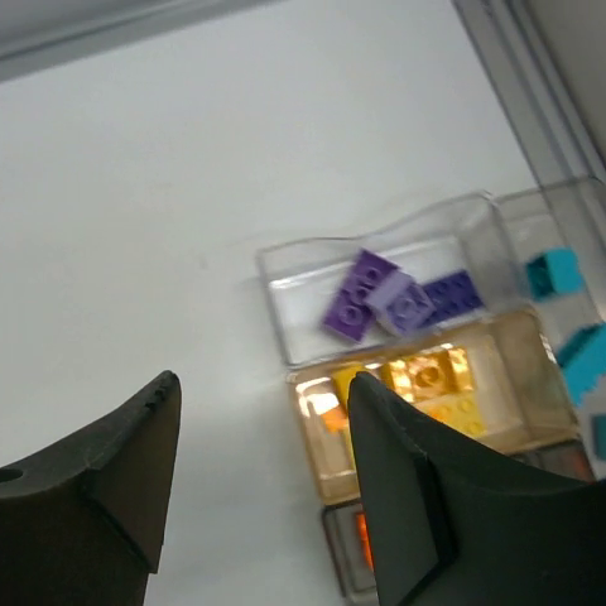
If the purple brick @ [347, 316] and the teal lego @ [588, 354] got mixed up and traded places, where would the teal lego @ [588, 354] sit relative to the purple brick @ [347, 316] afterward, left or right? Left
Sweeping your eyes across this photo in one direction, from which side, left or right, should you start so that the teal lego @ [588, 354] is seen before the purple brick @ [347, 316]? Right
